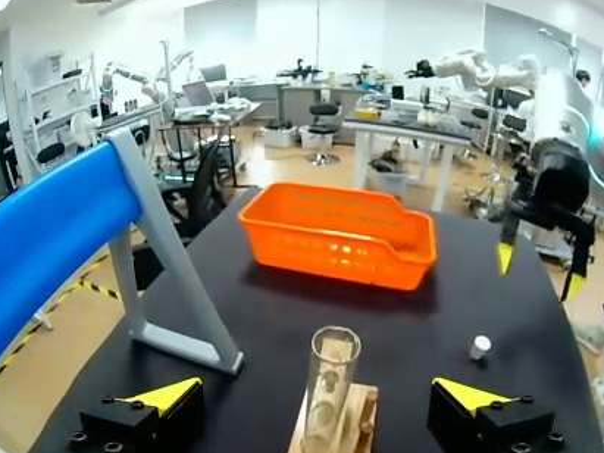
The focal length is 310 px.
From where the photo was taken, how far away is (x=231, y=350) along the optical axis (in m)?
0.321

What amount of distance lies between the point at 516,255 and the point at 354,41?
16.285ft

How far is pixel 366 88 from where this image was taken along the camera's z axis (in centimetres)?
364.6

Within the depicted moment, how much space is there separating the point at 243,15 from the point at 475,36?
12.840 feet

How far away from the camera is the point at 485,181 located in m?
3.063

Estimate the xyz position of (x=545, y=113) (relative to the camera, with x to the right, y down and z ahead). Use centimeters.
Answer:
(34.6, -17.9, 32.9)

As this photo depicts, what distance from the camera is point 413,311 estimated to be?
40.8cm

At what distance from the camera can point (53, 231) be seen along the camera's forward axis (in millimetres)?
156

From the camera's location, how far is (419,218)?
0.514 metres

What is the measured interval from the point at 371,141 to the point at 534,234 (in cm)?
154.8

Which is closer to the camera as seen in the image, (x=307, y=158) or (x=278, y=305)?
(x=278, y=305)

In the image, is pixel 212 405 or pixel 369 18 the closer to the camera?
pixel 212 405

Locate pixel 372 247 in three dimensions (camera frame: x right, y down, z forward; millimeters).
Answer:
(94, 28, 409)

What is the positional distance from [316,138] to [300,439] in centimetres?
351.1

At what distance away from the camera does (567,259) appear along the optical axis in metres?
1.654

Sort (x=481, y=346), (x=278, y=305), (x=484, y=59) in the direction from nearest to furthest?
(x=481, y=346), (x=278, y=305), (x=484, y=59)

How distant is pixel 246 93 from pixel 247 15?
154.7 centimetres

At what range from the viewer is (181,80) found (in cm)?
343.4

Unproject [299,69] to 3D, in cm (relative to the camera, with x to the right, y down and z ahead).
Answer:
(-6.0, -224.9, 406.6)

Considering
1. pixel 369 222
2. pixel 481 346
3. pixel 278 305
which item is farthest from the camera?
pixel 369 222

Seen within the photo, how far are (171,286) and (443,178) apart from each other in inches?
67.18

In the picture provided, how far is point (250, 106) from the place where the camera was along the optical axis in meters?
2.188
